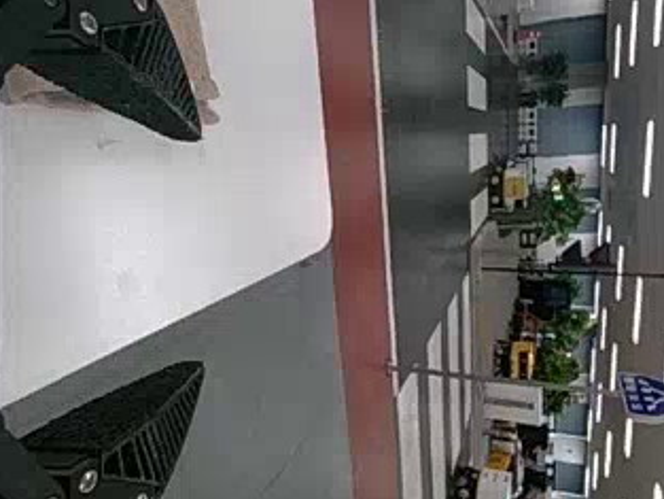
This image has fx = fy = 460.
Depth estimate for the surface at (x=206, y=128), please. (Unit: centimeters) I'd estimate 40.4 cm.
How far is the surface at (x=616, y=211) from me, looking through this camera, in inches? Roughly 420.3 in.
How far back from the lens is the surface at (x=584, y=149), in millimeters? 13777 mm, roughly.
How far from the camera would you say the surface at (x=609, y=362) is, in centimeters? It's 1072.0 cm away.
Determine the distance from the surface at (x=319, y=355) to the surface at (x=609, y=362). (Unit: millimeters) roughly 11098 mm
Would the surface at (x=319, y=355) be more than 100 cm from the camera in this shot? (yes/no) yes
